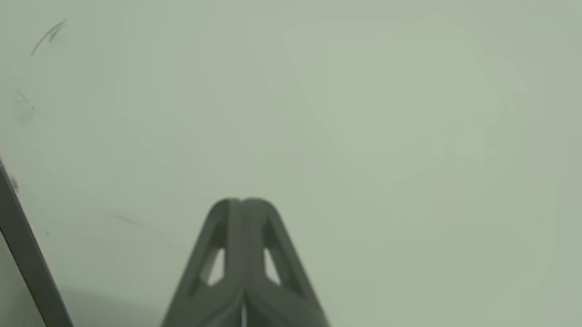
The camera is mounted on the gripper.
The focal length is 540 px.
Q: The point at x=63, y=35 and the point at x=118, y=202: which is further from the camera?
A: The point at x=118, y=202
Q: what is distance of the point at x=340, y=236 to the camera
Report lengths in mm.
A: 703 mm
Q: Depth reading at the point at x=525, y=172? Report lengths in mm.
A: 631 mm
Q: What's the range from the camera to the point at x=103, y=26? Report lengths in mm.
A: 581 mm
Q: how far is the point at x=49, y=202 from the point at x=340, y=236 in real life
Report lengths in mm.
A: 392 mm
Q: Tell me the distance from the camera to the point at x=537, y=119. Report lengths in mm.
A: 598 mm
